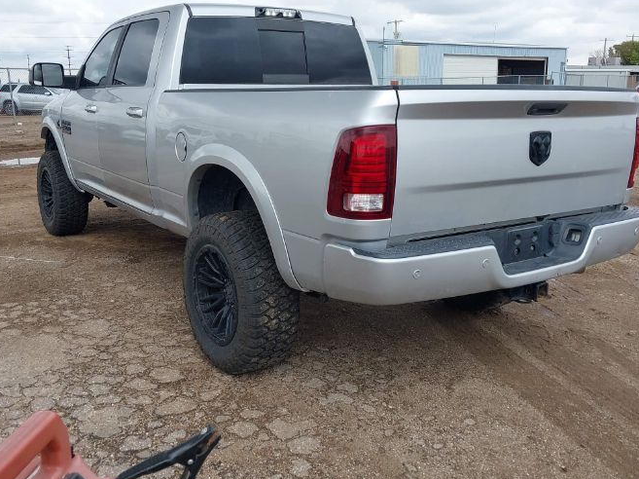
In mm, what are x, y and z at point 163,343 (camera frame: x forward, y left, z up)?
(3853, 904, -600)

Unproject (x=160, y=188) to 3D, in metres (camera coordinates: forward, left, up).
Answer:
(4.10, 0.99, 0.32)

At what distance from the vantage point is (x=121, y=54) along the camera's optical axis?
4.86m

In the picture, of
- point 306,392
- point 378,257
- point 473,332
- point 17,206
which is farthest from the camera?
point 17,206

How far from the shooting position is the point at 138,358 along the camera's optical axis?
3645mm

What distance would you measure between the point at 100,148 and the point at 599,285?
387 cm

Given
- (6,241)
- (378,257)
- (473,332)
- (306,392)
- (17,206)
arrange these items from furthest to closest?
1. (17,206)
2. (6,241)
3. (473,332)
4. (306,392)
5. (378,257)

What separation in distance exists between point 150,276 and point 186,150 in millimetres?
1681

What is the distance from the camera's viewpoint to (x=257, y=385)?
338 centimetres

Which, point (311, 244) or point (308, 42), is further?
point (308, 42)

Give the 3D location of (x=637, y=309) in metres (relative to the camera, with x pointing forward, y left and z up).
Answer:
(4.64, -2.15, -0.47)

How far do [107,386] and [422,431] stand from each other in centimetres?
155

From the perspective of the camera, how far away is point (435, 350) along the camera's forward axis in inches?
152

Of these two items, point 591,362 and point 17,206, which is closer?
point 591,362

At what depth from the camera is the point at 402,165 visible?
2.70 meters

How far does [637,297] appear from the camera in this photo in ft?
16.0

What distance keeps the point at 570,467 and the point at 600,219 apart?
51.4 inches

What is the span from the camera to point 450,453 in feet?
9.37

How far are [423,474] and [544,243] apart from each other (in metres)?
1.29

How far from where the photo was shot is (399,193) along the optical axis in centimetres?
274

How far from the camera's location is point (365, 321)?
14.0 ft

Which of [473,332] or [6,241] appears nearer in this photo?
[473,332]

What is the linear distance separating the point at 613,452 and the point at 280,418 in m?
1.43
